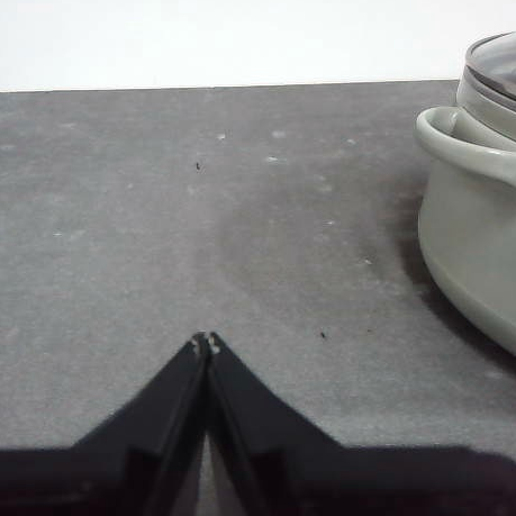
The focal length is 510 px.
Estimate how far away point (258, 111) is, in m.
0.654
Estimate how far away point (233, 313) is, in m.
0.323
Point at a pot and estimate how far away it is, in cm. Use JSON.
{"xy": [487, 215], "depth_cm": 25.3}
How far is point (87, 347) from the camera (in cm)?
29.8
